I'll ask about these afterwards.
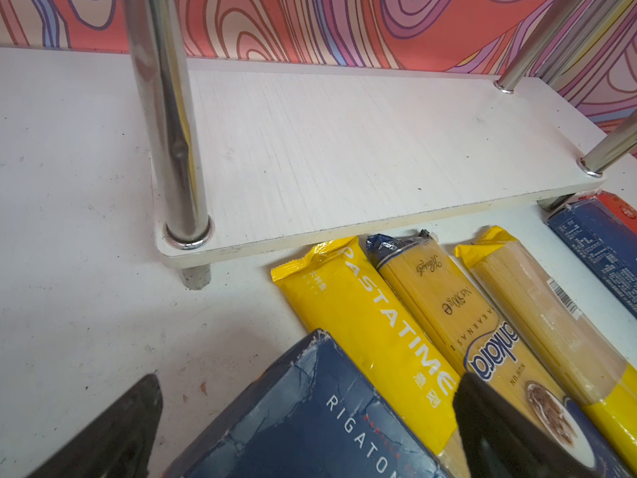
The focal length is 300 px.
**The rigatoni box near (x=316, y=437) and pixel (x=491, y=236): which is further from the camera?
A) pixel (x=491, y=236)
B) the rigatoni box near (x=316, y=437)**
A

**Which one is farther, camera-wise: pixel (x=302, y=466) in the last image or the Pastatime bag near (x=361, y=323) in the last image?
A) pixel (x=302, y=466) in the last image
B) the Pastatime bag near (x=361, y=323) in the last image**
B

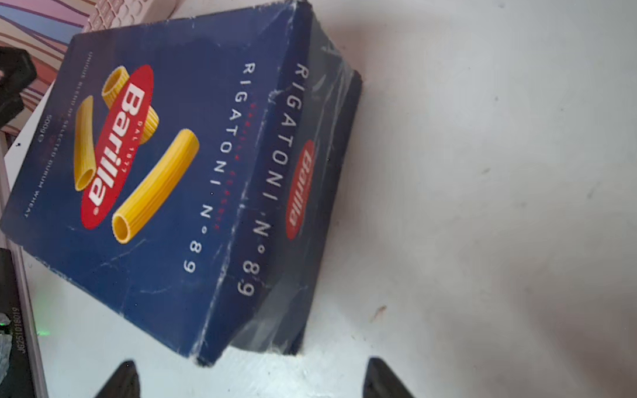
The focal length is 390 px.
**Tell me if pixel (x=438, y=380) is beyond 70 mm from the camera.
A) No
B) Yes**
B

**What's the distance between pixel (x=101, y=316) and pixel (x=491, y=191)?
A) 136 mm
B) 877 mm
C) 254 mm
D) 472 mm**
C

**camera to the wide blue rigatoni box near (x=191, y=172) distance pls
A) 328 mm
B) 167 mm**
B

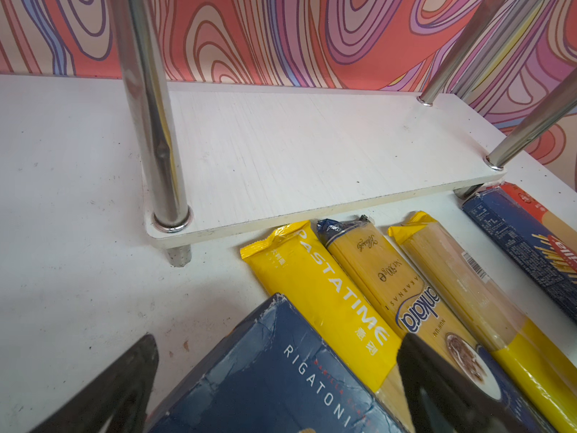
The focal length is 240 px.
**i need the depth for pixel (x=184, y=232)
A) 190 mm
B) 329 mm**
A

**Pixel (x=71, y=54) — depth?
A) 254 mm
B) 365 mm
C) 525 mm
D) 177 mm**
B

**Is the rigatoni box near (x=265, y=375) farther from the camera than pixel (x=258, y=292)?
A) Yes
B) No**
B

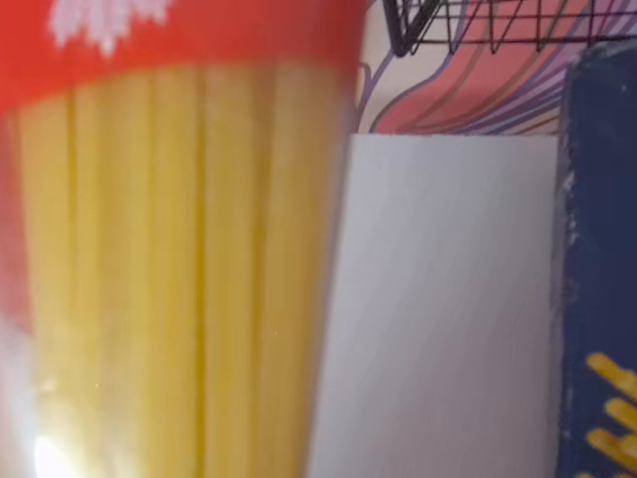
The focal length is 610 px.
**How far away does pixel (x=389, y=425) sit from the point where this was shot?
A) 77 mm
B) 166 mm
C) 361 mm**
B

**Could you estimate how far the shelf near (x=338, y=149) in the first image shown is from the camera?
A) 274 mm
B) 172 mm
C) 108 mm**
A

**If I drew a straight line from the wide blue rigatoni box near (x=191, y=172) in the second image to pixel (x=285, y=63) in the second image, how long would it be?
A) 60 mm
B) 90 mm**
A

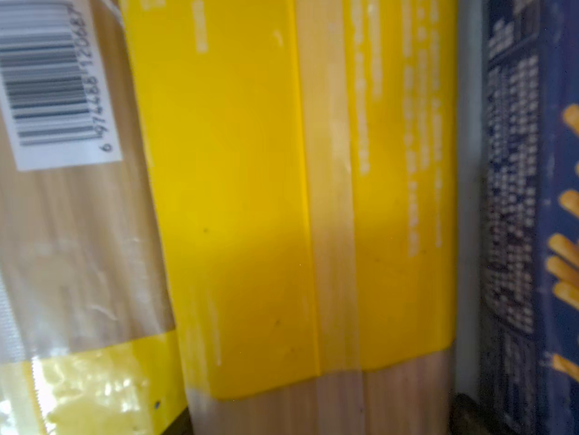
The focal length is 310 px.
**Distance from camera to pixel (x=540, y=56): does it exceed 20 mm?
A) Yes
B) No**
A

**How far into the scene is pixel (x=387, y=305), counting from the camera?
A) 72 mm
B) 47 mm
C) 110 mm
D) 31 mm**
A

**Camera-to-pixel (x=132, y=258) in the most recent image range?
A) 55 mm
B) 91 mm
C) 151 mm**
B

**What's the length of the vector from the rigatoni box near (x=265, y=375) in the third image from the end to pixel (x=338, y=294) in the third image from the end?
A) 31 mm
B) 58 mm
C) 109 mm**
C

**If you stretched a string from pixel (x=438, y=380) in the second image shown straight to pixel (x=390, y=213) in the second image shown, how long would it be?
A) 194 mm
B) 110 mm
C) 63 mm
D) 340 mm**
C

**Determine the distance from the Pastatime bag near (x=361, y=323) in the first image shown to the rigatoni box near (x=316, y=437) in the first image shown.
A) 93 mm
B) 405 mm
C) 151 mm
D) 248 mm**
A

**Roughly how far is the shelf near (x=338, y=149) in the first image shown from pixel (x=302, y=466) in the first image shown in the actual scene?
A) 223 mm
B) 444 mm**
A

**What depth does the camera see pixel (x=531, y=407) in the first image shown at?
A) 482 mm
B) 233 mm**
B

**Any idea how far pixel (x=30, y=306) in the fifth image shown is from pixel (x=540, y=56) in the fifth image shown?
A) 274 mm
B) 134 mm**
B

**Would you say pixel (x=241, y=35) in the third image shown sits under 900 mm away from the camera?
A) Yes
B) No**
A

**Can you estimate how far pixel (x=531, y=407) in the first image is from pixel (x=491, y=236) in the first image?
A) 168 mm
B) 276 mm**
A

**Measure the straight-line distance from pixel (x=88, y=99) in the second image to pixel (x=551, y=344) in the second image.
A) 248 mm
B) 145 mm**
A

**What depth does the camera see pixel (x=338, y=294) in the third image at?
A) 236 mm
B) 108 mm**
A

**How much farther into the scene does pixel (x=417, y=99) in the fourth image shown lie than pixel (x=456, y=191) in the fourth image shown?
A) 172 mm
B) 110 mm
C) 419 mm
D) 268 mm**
D

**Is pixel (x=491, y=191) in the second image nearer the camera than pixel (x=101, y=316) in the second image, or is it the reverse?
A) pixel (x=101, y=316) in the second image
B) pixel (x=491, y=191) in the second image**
B

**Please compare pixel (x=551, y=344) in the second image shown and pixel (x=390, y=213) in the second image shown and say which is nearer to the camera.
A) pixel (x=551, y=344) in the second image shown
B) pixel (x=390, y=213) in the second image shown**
A

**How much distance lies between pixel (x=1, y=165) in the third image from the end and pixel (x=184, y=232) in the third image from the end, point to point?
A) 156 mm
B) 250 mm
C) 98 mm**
B

